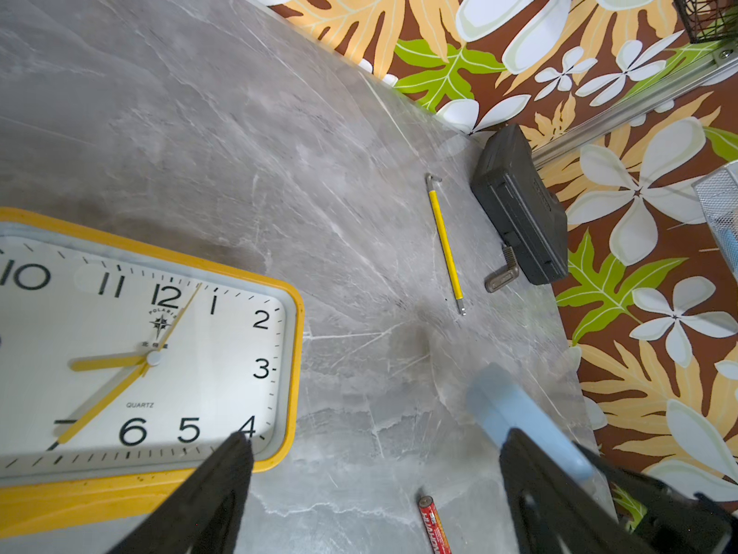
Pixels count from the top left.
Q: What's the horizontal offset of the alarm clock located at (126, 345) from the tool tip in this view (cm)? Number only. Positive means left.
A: 11.6
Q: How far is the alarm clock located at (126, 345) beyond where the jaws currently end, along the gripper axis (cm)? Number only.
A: 5.2
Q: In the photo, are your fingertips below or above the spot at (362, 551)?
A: above
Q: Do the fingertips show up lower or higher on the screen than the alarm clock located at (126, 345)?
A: lower
